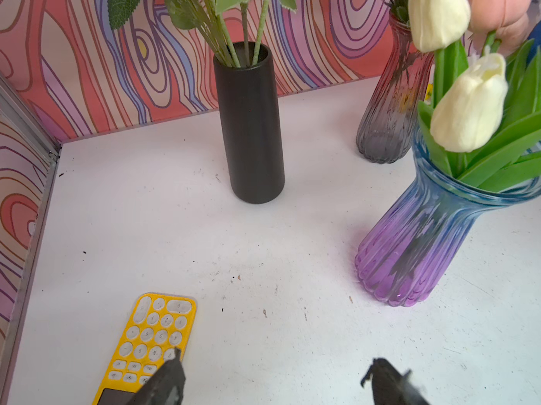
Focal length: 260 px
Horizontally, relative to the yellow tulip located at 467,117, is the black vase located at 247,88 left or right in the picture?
Left
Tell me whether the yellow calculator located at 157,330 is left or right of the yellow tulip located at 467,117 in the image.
Left
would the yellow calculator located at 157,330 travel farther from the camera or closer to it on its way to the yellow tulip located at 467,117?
Closer
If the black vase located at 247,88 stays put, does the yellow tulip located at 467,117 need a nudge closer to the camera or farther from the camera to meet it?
Farther
